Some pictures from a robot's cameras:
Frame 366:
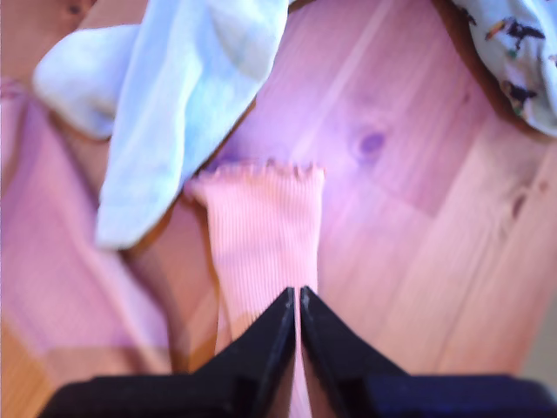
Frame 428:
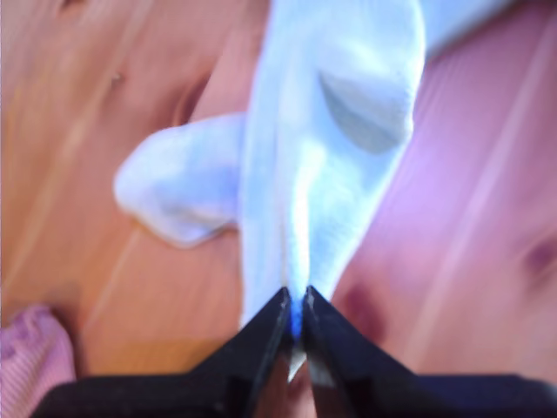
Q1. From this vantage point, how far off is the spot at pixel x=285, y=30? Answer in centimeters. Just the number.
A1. 17.5

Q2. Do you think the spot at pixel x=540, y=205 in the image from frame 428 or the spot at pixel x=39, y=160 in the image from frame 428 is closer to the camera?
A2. spot at pixel x=540, y=205 in the image from frame 428

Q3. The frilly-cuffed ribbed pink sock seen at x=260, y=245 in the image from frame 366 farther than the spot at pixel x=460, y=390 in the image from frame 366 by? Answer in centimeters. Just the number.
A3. 14.3

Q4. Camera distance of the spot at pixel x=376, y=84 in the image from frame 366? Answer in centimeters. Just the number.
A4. 23.7

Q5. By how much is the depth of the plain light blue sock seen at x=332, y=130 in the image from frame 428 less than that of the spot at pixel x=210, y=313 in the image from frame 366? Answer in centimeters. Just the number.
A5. 5.2

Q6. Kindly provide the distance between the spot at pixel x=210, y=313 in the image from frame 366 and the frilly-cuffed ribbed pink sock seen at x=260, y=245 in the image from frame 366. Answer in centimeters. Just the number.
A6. 5.0

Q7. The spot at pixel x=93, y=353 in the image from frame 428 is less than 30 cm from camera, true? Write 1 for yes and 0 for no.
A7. 1

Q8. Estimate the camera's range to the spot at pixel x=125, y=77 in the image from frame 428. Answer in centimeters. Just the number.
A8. 19.7

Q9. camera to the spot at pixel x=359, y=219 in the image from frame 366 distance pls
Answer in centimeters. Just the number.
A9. 22.8

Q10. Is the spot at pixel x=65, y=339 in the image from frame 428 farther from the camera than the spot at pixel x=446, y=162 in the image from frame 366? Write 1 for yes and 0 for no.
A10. 0

